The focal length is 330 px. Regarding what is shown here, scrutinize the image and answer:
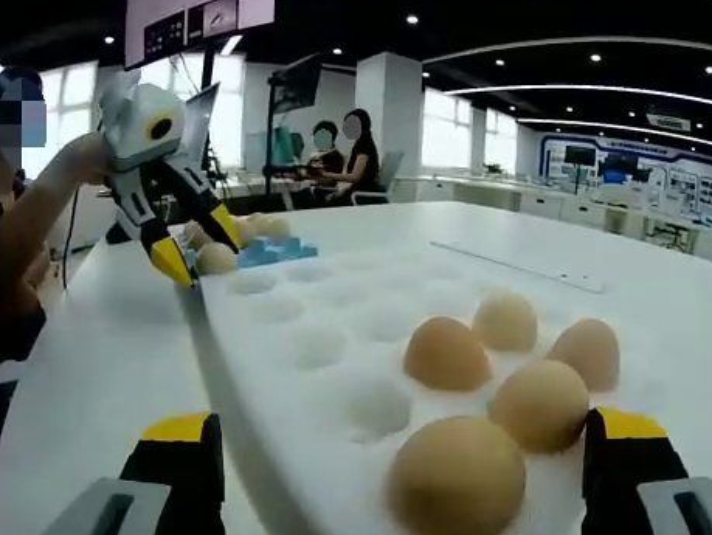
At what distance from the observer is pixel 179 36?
0.672 m

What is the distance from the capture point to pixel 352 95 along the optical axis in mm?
4887

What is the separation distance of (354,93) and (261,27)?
4802 millimetres

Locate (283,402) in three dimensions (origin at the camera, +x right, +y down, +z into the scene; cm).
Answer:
(-3.3, 5.8, 13.1)

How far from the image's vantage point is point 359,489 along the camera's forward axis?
3.42 inches

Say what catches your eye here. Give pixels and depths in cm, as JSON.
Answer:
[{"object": "blue tray", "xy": [272, 250], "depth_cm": 35.2}, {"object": "egg", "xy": [455, 478], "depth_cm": 6.9}]

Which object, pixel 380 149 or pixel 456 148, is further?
pixel 456 148

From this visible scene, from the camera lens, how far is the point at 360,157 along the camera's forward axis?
228.7 cm

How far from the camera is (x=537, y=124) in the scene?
5321 millimetres

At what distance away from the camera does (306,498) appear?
0.086 metres

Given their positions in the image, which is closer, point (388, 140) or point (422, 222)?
point (422, 222)

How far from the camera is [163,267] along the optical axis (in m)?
0.248

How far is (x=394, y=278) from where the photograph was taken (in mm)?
279

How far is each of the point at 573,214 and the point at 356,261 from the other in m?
2.552

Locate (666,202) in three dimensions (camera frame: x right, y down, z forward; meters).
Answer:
(2.767, -0.603, 1.917)

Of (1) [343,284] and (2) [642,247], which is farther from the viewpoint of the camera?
(2) [642,247]

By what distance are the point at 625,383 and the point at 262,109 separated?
5008 mm

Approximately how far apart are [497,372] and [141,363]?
0.232 meters
